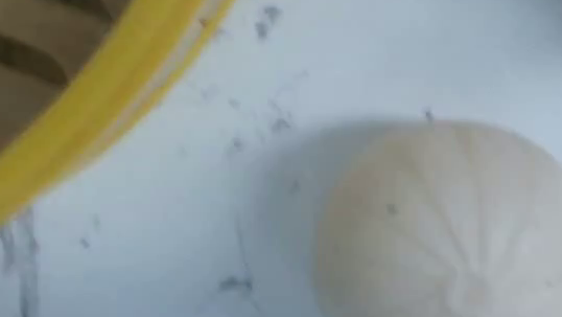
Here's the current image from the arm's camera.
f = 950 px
[request] how far the surface at (89, 30) from the surface at (364, 30)
[centimeters]
[reply] 5.8
[request] What is the distance between the camera and the surface at (254, 310), in centimeters?
[reply] 20.3
[request] Tell me how far it is between the surface at (444, 236) and the surface at (5, 176). [centimeters]
[reply] 7.3
[request] Quick one: depth of the surface at (6, 60), in centimeters?
[reply] 17.1
